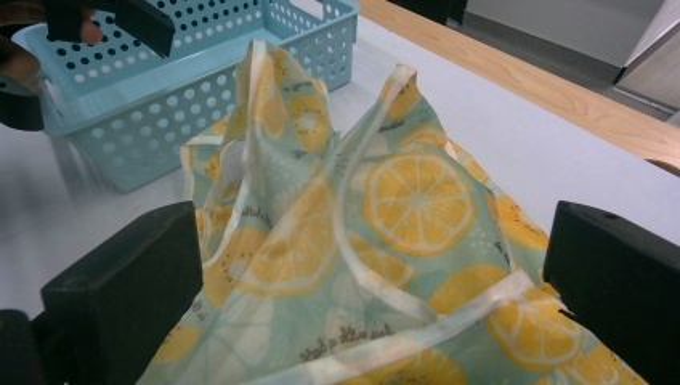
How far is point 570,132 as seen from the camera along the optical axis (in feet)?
1.08

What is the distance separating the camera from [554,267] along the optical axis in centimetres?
8.9

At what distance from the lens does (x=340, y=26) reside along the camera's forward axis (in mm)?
344

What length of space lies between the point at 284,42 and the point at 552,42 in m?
1.60

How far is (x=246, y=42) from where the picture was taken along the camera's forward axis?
479mm

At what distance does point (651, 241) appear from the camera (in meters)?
0.07

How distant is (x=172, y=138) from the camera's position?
307 millimetres

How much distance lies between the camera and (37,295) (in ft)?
0.84

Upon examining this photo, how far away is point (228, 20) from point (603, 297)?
51.5 centimetres

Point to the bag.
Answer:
[361,241]

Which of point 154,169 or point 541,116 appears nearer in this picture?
point 154,169

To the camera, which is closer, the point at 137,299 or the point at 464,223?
the point at 137,299

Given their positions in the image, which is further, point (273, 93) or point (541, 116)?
point (541, 116)

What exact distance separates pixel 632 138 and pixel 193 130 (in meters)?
0.43

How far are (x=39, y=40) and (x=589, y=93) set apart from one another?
611mm

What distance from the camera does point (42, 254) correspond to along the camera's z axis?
0.28 m

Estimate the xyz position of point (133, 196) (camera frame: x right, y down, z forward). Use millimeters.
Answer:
(-186, 4, 314)

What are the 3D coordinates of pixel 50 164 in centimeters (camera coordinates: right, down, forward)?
(-28.9, -2.7, 34.6)
